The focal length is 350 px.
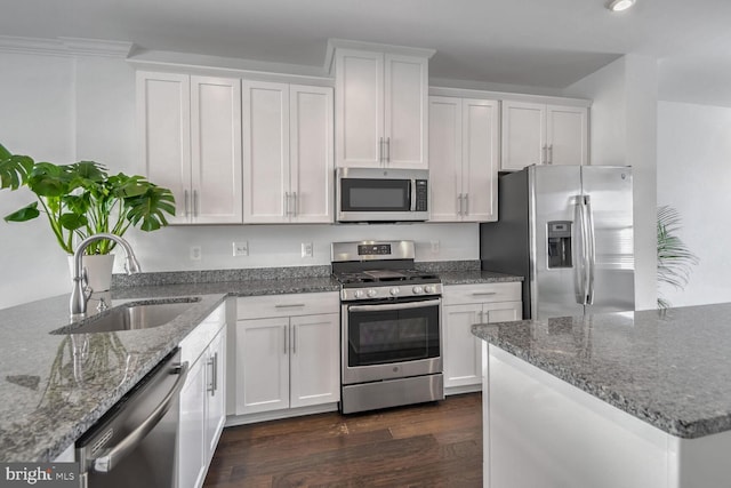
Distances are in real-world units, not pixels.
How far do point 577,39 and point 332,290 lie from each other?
2.56 m

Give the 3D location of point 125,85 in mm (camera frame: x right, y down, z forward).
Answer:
(-1740, -1149, 2547)

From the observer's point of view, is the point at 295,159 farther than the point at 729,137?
No

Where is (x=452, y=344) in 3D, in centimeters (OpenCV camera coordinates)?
(66, 76, 266)

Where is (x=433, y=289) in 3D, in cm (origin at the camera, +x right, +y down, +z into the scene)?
(49, 33, 253)

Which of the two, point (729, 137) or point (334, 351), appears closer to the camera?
point (334, 351)

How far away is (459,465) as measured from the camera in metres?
1.89

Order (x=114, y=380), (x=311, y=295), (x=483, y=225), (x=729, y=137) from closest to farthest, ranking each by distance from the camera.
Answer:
(x=114, y=380)
(x=311, y=295)
(x=483, y=225)
(x=729, y=137)

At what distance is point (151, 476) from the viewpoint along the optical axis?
1001 mm

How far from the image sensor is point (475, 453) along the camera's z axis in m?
2.00

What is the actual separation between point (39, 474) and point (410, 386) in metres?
2.18

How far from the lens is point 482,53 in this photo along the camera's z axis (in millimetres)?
2789

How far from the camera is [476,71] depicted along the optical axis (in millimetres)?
3131

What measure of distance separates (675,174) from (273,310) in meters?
4.55

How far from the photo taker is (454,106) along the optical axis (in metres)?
2.90

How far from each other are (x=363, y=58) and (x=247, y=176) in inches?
47.6

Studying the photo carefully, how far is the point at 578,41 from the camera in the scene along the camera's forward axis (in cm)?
263

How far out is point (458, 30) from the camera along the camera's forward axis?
2453 millimetres

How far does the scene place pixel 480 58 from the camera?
2887 mm

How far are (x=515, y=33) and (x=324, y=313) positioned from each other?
94.3 inches

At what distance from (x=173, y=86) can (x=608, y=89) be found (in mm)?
3457

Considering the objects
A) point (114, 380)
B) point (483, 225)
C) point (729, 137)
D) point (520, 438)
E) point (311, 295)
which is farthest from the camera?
point (729, 137)
